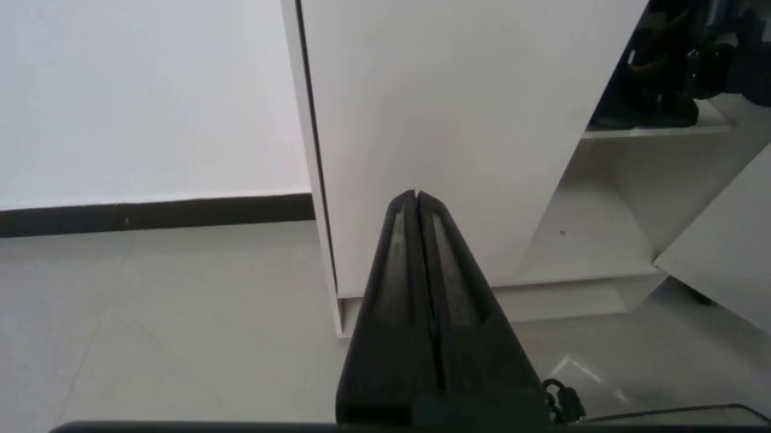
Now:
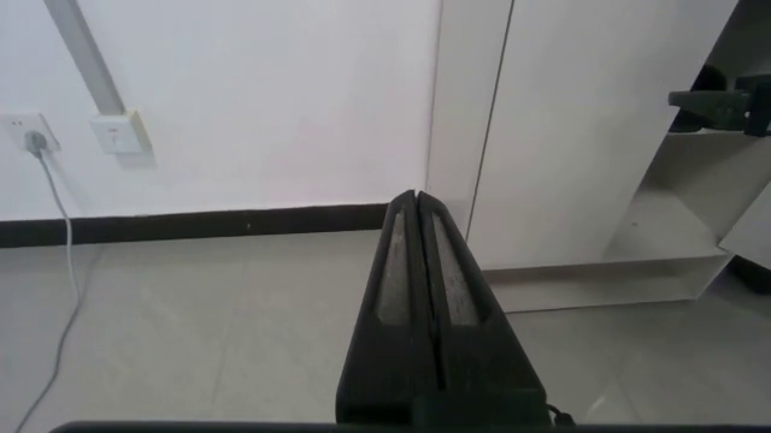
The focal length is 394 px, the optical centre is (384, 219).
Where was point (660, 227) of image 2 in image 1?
[591, 237]
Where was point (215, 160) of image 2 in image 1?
[62, 148]
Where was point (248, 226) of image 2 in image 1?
[125, 220]
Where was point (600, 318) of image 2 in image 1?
hidden
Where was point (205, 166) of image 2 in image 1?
[52, 155]
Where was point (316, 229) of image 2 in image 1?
[205, 223]
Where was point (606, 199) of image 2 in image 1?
[498, 218]
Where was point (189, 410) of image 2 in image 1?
out of view
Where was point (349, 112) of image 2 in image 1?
[212, 91]
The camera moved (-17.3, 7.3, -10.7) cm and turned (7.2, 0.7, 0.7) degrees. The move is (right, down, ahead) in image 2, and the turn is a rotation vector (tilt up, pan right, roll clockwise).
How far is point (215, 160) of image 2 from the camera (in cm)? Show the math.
In image 1: (62, 148)
Lens distortion: small
Corrected for the turn = (62, 148) rotated by (-7.2, -0.7, -0.7) degrees = (58, 202)
Disparity in x = 58 - 215 = -157 px
Pixels from centre = 58 - 384 = -326 px
Depth = (focal length * move right - pixels from centre * move ahead) / disparity = (394 * (-17.3) - (-326) * (-10.7)) / (-157) = (-6816.2 - 3488.2) / (-157) = -10304.4 / (-157) = 65.6 cm
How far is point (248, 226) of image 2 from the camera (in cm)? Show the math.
In image 1: (125, 220)
Lens distortion: small
Corrected for the turn = (125, 220) rotated by (-7.2, -0.7, -0.7) degrees = (116, 273)
Disparity in x = 116 - 248 = -132 px
Pixels from centre = 116 - 384 = -268 px
Depth = (focal length * move right - pixels from centre * move ahead) / disparity = (394 * (-17.3) - (-268) * (-10.7)) / (-132) = (-6816.2 - 2867.6) / (-132) = -9683.8 / (-132) = 73.4 cm
